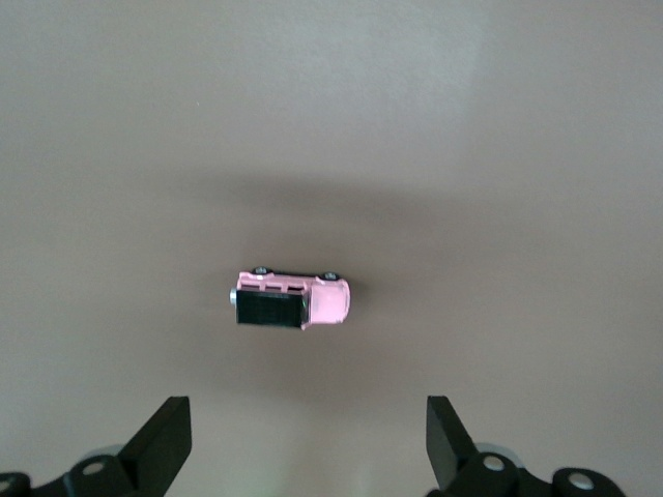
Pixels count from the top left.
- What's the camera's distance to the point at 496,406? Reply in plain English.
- The point at 496,406 has a depth from the camera of 0.520 m.
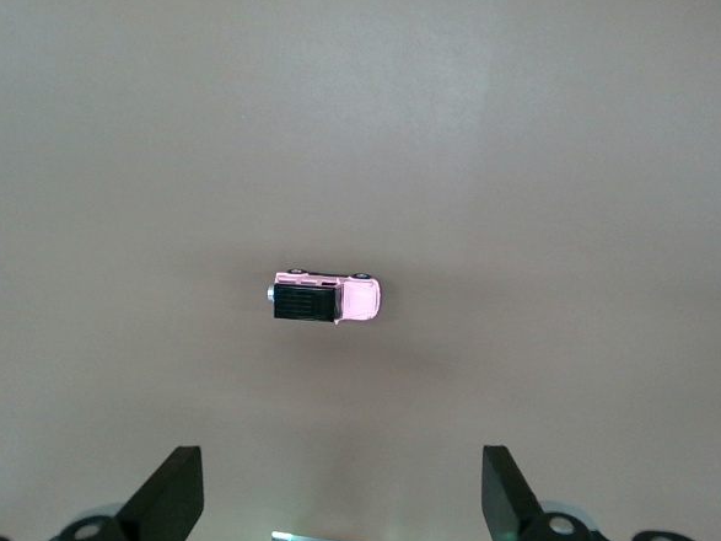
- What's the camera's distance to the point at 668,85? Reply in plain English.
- The point at 668,85 has a depth from the camera of 0.515 m.
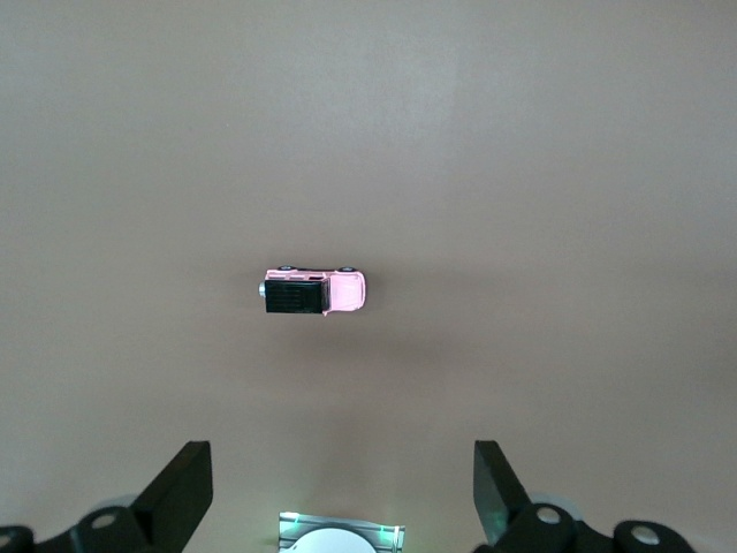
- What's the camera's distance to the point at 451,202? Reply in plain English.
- The point at 451,202 has a depth from the camera of 0.558 m.
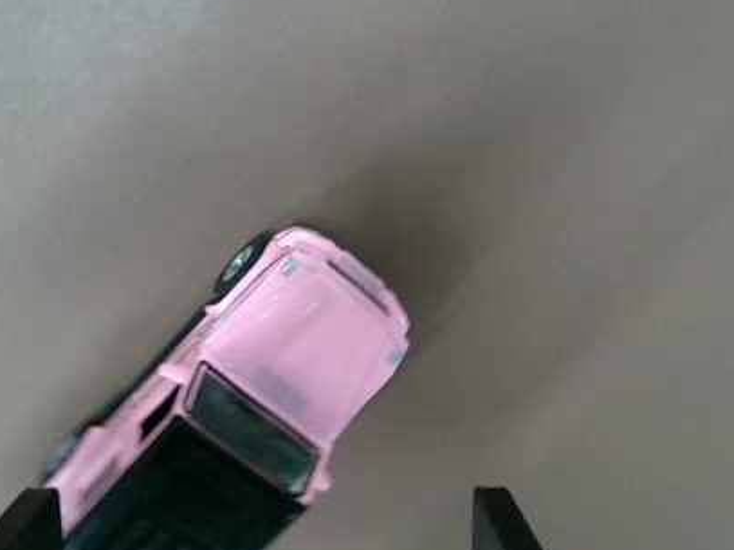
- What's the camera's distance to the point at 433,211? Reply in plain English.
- The point at 433,211 has a depth from the camera of 0.211 m.
